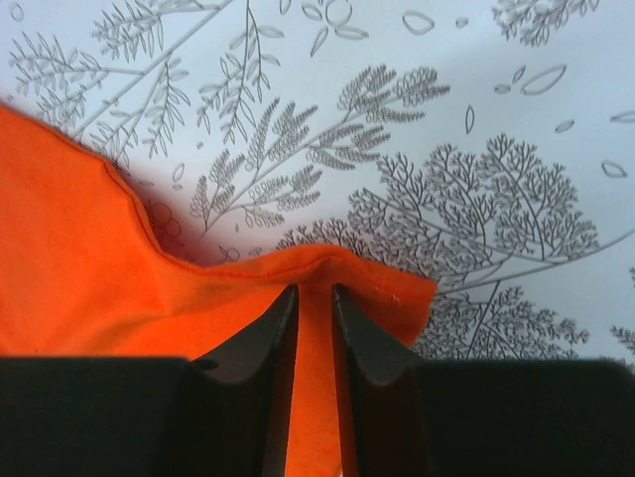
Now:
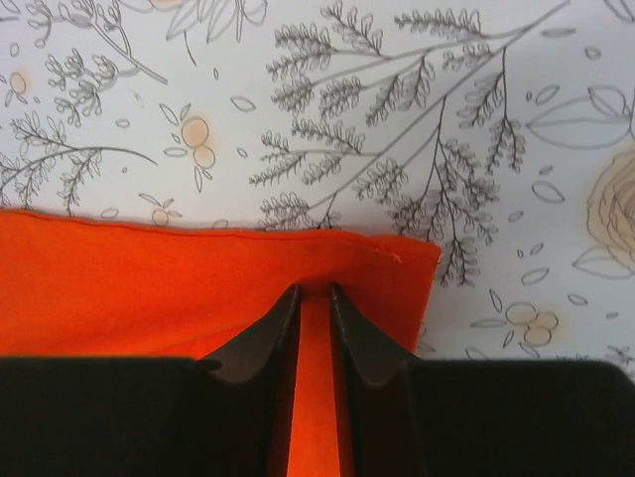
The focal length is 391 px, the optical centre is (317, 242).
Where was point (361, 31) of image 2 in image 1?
out of view
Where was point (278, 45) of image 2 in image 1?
out of view
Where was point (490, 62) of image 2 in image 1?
out of view
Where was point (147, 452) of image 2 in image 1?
on the gripper
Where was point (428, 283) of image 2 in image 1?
moved
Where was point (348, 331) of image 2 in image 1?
on the gripper
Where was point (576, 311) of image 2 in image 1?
out of view
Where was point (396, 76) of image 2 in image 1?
out of view
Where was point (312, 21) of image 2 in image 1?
out of view
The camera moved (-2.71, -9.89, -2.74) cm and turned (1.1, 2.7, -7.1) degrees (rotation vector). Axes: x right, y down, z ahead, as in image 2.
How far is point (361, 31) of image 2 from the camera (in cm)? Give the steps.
In image 1: out of view, so can't triangulate
Depth: about 12.2 cm
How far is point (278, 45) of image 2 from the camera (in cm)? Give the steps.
In image 1: out of view, so can't triangulate
Depth: about 13.1 cm
